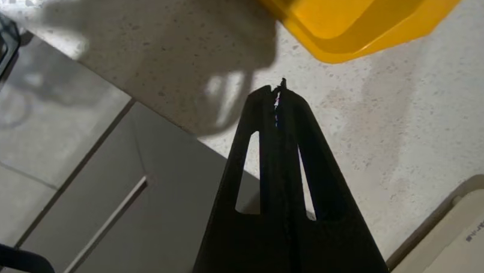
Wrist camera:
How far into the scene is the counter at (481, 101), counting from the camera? 374 millimeters
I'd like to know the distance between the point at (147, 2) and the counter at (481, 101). 326 millimeters
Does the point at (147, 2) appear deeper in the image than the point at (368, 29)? no
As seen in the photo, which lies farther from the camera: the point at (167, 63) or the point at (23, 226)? the point at (23, 226)
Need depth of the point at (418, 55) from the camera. 320 millimeters
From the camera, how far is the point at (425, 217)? 428 millimeters
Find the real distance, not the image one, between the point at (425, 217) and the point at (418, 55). 198 millimeters
